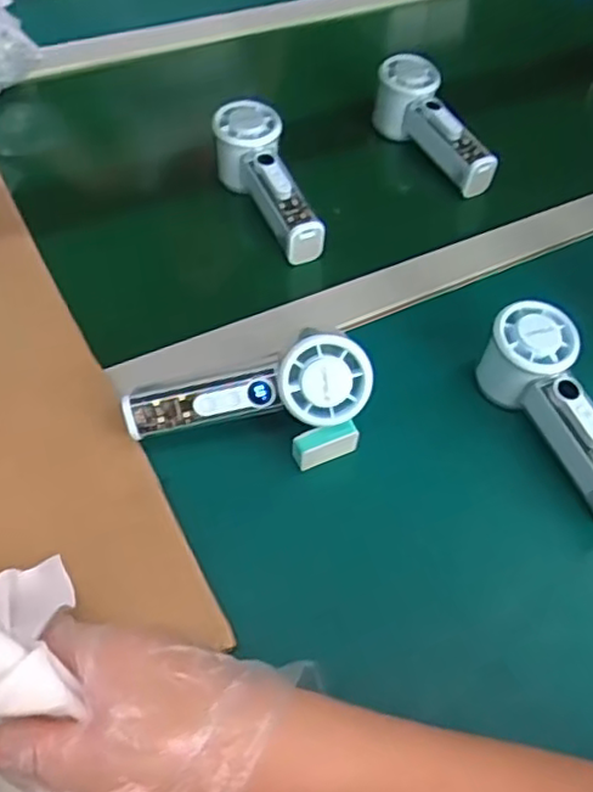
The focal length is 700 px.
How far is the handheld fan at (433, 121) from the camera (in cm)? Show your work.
Endpoints: (383, 61), (474, 197)
Physical size: about 15.3 cm
Size in pixels = sqrt((474 - 383)^2 + (197 - 61)^2) = 164 px
Depth = focal length * physical size / size in pixels = 700 * 15.3 / 164 = 65.3 cm
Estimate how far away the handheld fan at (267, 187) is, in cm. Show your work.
Endpoints: (231, 102), (298, 266)
Physical size: about 15.2 cm
Size in pixels = sqrt((298 - 231)^2 + (266 - 102)^2) = 177 px
Depth = focal length * physical size / size in pixels = 700 * 15.2 / 177 = 60.1 cm
